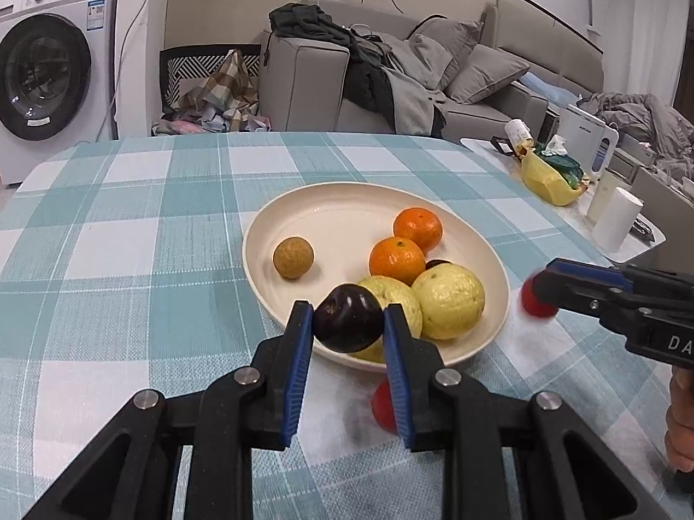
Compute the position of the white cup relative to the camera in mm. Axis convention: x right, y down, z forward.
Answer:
640, -16, 610
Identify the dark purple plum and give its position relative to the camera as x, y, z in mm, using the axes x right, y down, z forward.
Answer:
1, 38, 124
